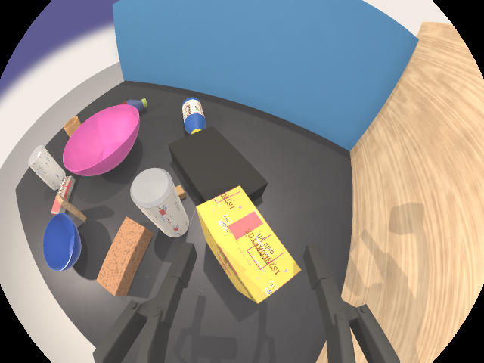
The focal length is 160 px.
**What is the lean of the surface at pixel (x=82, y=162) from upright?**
43°.

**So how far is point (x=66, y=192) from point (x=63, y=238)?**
11.8 centimetres.

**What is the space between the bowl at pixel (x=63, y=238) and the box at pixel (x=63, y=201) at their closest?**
0.8 centimetres.

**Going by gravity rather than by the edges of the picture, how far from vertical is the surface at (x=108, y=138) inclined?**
50°.

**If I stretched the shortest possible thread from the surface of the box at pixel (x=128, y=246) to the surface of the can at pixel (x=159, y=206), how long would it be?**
1.9 centimetres.

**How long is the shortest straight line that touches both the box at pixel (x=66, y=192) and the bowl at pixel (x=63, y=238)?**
4.4 centimetres.

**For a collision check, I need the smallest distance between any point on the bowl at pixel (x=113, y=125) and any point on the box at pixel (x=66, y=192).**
4.7 centimetres.

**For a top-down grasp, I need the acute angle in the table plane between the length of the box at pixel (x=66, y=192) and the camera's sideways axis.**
83°.

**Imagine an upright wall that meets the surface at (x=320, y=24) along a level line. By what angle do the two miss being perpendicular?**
90°.

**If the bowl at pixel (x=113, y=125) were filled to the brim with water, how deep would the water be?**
8.2 centimetres.

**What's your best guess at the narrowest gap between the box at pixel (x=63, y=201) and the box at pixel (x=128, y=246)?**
12.6 centimetres.

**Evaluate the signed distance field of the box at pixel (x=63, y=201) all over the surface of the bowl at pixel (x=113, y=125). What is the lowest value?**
5.3 centimetres.

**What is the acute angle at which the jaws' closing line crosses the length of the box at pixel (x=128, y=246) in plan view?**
74°.

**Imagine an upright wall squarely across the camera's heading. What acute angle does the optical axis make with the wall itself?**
34°.

